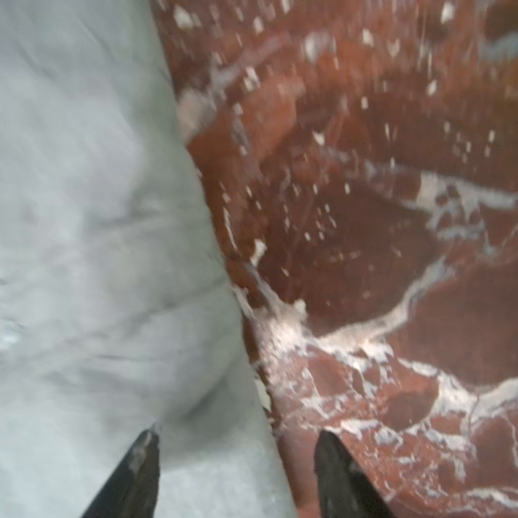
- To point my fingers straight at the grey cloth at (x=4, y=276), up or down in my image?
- Up.
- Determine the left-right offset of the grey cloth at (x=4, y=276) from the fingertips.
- Left by 7.8 centimeters.
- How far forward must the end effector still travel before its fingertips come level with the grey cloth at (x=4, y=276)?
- Around 4.2 centimeters.
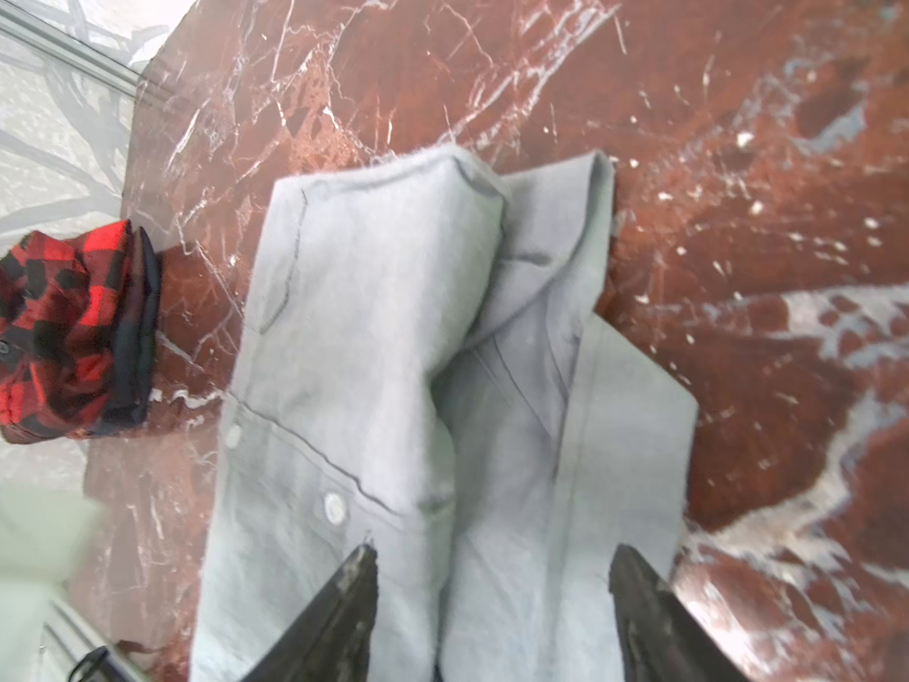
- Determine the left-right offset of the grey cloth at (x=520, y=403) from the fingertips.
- Right by 1.5 centimeters.
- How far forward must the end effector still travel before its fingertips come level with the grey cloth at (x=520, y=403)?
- Around 7.9 centimeters.
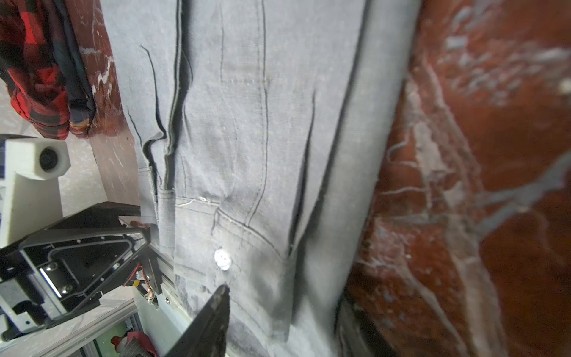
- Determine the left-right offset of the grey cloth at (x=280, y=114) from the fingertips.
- Right by 0.2 centimeters.
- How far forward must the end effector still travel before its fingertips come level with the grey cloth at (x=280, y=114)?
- Around 2.2 centimeters.
